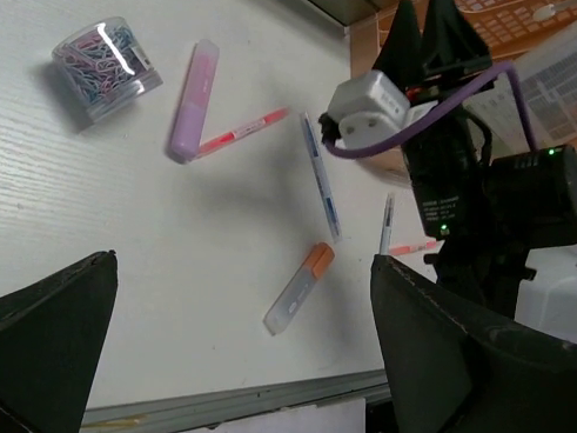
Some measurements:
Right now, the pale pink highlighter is 27.7 centimetres from the gripper tips.
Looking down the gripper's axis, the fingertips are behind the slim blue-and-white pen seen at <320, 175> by 28.5 centimetres.
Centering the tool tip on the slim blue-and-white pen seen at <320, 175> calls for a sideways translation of 7.4 centimetres right.
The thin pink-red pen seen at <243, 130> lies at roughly 45.0 centimetres from the camera.
